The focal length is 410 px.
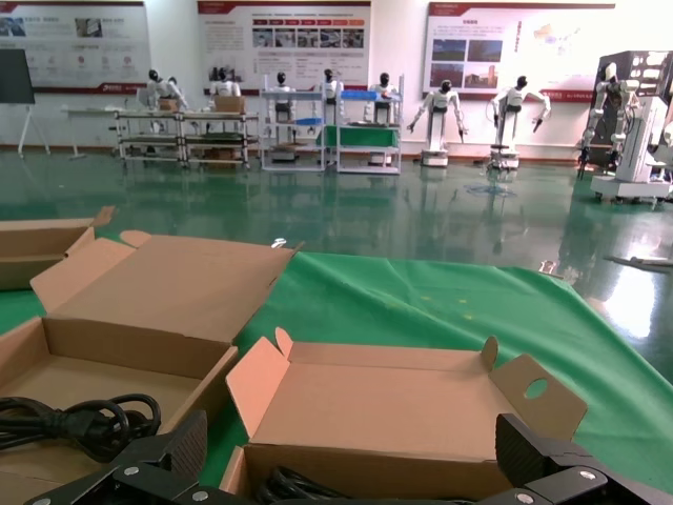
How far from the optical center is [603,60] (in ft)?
16.937

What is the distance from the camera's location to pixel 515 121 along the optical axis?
17.211ft

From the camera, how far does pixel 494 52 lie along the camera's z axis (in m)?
5.557

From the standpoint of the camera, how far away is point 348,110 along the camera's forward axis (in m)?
5.751

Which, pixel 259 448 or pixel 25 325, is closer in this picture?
pixel 259 448

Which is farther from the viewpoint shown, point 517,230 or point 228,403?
point 517,230

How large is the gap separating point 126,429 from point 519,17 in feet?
21.488

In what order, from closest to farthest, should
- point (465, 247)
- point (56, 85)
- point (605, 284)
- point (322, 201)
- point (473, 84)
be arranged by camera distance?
point (605, 284)
point (465, 247)
point (322, 201)
point (473, 84)
point (56, 85)

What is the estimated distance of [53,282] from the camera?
509 mm

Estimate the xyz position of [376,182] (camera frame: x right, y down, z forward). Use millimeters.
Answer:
(500, -930, 5365)

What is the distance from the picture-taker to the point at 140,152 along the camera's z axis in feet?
20.976

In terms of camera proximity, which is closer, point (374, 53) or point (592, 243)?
point (592, 243)

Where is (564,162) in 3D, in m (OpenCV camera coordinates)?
(3.267, -1.326, 5.919)

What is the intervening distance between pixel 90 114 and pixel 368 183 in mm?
4567

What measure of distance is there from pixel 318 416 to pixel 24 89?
764.3cm

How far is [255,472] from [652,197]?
5.381 metres

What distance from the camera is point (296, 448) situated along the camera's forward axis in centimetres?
32.0

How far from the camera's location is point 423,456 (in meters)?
0.318

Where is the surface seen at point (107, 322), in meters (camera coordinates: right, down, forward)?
(-0.260, 0.077, 0.461)

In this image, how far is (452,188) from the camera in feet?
16.345

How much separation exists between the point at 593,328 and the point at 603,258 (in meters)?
2.930

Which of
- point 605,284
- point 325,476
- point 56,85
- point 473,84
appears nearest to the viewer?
point 325,476

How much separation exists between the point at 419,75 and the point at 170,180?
3.697 m
